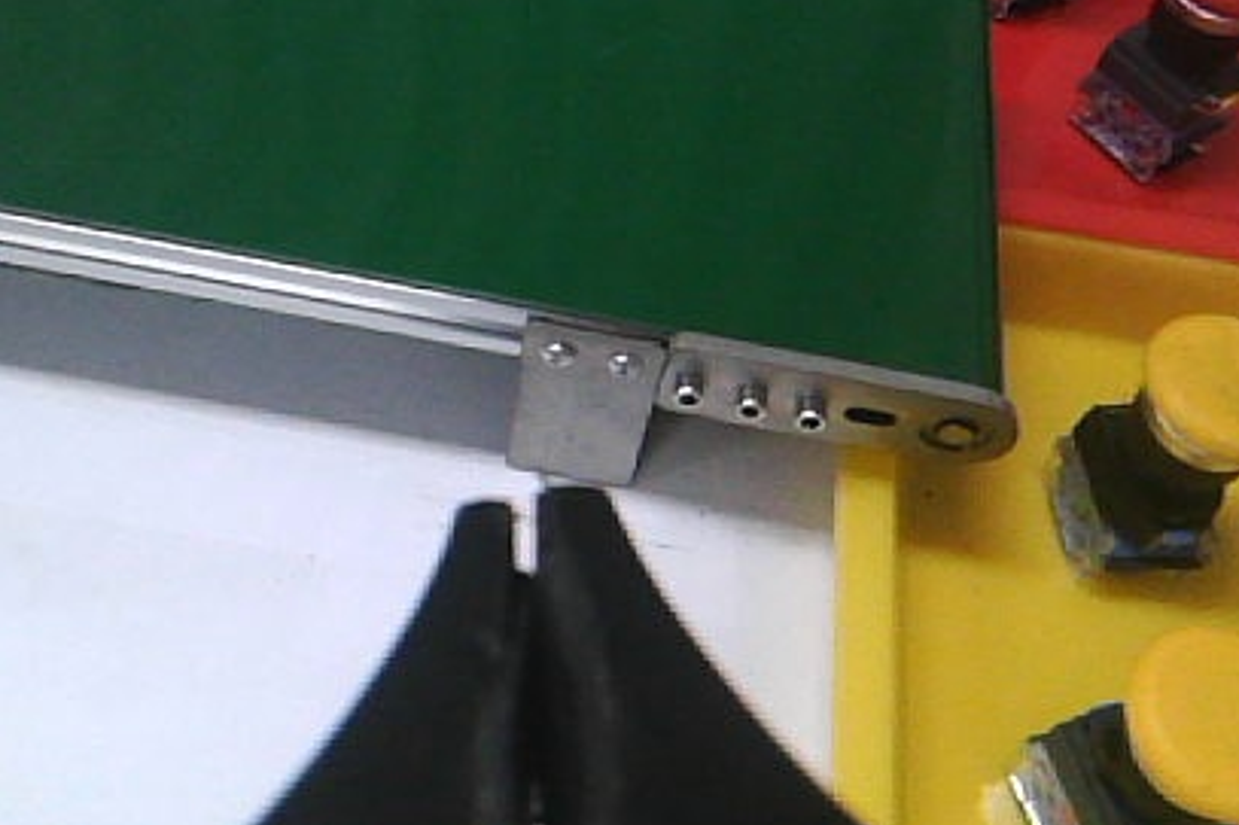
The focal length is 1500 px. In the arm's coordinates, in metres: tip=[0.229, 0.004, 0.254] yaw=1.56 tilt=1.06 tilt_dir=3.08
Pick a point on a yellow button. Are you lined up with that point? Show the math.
Yellow button: pixel (1222, 726)
Where the gripper would land if lowered straight down: below the image
Gap right in the image ≈ 0.141 m
Gap up in the image ≈ 0.058 m
Image right, in the arm's axes = (cos(yaw), sin(yaw)) = (cos(1.56), sin(1.56)) = (0.011, 1.000)
Image up, in the arm's axes = (-sin(yaw), cos(yaw)) = (-1.000, 0.011)
Move = gap right × image right + gap up × image up = 0.141 × (0.011, 1.000) + 0.058 × (-1.000, 0.011) = (-0.056, 0.142) m
Target = tip + move = (0.229, 0.004) + (-0.056, 0.142) = (0.173, 0.146) m
Length of the move = √((-0.056)² + 0.142²) = 0.153 m
Lined up (within 0.02 m)? 0.153 ≥ 0.02, so no
